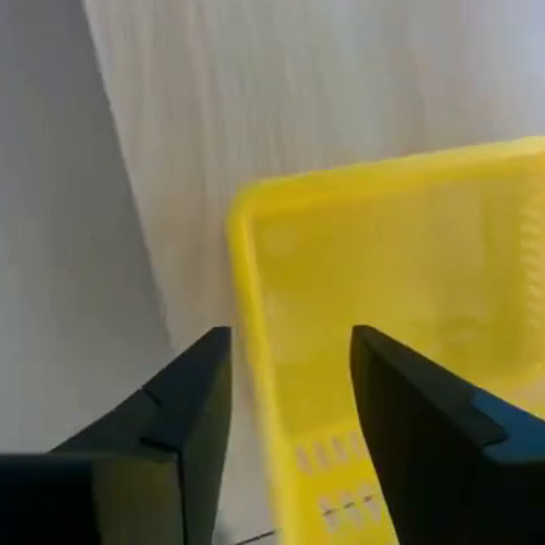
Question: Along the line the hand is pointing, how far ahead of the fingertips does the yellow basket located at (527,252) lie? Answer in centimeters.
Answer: approx. 12.1 centimeters

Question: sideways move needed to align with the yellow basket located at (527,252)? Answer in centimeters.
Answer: right 11.5 centimeters

